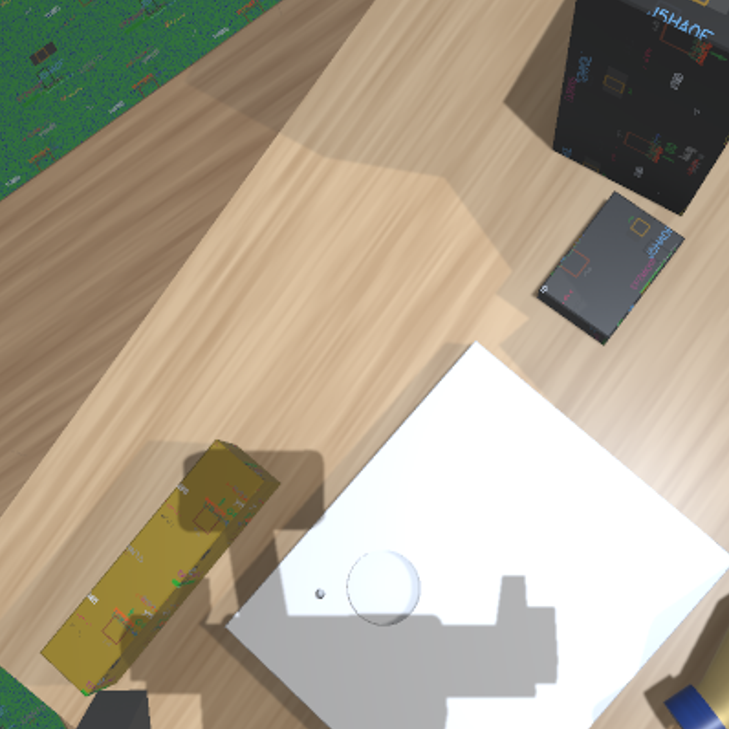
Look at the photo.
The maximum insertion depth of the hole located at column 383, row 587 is 0.4 centimetres.
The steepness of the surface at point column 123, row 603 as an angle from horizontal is 0°.
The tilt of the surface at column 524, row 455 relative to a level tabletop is 0°.
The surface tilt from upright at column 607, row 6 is 0°.
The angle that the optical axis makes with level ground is 77°.
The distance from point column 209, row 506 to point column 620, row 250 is 21.0 centimetres.
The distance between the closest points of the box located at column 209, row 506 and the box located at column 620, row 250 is 14.5 centimetres.
